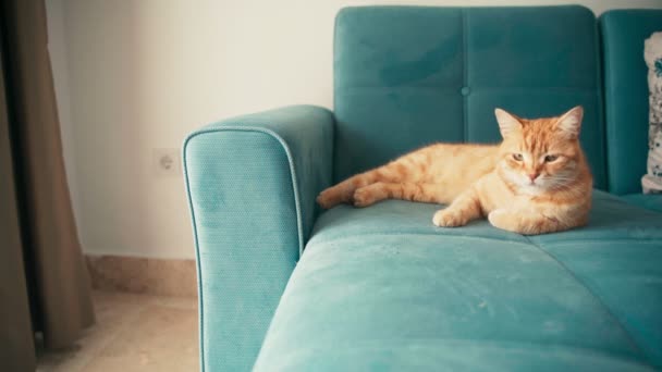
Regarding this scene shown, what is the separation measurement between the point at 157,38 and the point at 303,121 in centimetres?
90

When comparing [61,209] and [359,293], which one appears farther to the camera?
[61,209]

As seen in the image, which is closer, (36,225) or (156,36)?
(36,225)

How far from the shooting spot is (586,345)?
537 mm

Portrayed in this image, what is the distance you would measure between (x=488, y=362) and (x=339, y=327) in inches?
6.8

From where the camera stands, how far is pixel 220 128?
902 millimetres

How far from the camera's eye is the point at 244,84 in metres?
1.72

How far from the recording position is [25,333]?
117 cm

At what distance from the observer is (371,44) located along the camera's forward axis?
1448mm

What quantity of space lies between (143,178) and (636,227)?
5.24 ft

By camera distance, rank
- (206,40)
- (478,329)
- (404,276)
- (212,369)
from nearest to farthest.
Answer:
1. (478,329)
2. (404,276)
3. (212,369)
4. (206,40)

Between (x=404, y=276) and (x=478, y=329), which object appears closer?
(x=478, y=329)

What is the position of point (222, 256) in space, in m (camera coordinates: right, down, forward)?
(-0.22, 0.14, 0.95)

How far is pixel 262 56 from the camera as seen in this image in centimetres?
170

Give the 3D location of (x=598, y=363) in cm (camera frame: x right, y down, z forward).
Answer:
(29, 19, 50)

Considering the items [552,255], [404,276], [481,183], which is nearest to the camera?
[404,276]

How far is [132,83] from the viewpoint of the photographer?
173 centimetres

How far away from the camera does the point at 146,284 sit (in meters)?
1.80

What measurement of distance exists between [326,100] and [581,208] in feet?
3.22

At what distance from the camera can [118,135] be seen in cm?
176

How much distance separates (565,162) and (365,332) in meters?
0.75

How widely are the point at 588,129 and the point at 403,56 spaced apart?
619mm

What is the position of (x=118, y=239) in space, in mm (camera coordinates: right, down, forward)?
(-838, 212, 1820)
